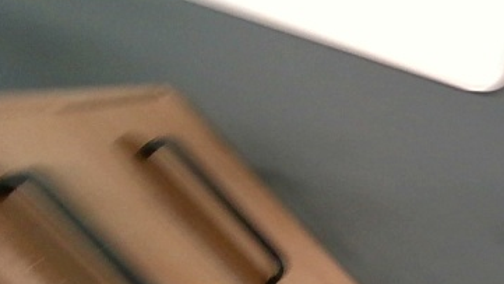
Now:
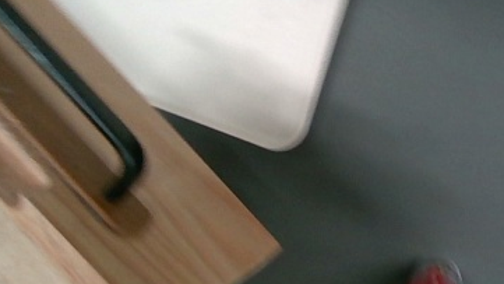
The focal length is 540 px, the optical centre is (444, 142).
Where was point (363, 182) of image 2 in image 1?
out of view
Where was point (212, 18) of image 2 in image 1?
out of view
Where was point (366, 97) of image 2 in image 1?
out of view
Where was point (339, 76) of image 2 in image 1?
out of view
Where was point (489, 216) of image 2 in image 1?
out of view
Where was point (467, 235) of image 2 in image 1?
out of view
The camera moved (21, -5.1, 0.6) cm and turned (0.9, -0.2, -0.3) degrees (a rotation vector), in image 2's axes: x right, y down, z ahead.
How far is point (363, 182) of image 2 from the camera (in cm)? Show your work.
Same point in image 1: out of view, so can't triangulate
Estimated depth ≈ 54.8 cm
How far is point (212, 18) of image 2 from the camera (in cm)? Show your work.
Same point in image 1: out of view, so can't triangulate
Estimated depth ≈ 53.7 cm
